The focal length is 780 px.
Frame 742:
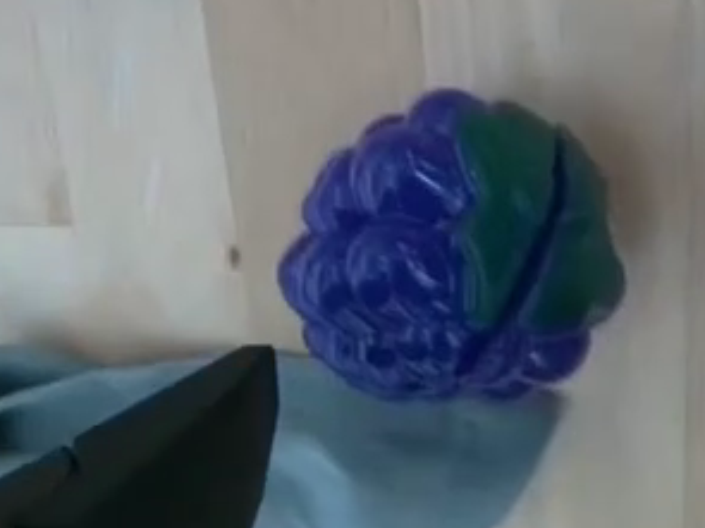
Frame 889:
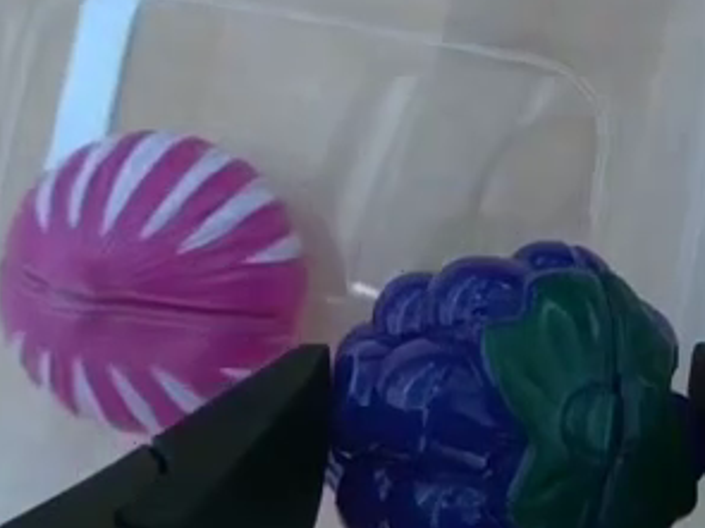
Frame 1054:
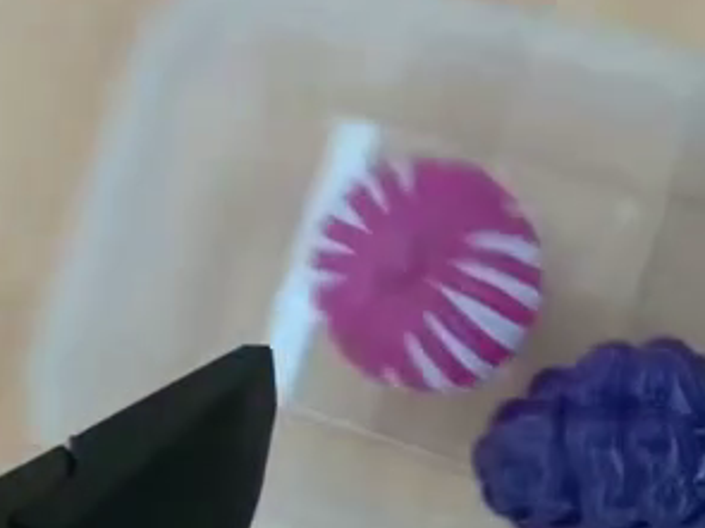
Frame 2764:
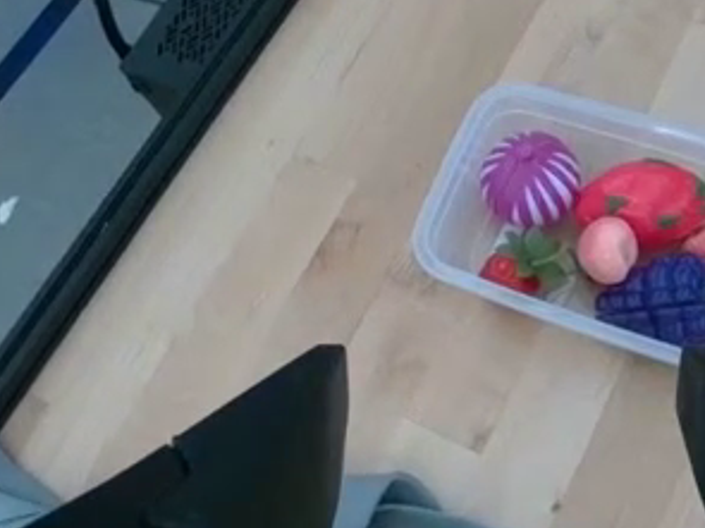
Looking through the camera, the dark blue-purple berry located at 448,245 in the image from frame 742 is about 102 millimetres away.
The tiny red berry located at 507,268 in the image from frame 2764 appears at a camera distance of 397 millimetres.
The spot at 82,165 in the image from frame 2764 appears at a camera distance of 1624 millimetres.
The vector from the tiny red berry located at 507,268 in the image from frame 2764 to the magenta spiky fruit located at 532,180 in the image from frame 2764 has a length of 50 millimetres.
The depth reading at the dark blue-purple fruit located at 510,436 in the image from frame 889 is 88 millimetres.
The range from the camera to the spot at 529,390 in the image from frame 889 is 89 millimetres.
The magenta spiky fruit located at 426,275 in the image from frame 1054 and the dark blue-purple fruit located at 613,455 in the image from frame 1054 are 55 millimetres apart.
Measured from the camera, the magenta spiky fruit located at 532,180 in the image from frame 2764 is 404 millimetres away.
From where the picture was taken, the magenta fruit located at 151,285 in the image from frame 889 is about 147 millimetres away.
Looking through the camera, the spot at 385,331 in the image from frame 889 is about 102 millimetres away.
